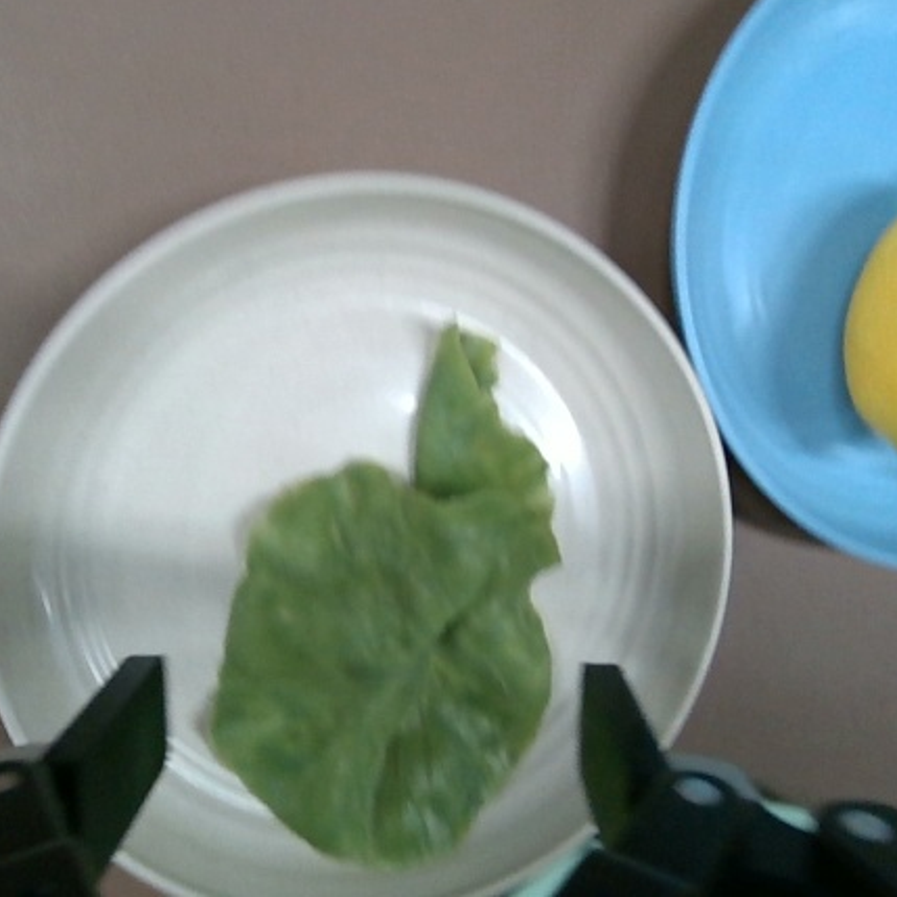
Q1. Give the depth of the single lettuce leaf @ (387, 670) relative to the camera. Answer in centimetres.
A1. 22.1

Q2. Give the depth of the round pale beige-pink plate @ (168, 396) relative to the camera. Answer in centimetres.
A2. 20.7

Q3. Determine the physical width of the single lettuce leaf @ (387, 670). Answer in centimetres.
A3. 11.5

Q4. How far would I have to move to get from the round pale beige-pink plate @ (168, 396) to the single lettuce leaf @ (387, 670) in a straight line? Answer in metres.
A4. 0.094

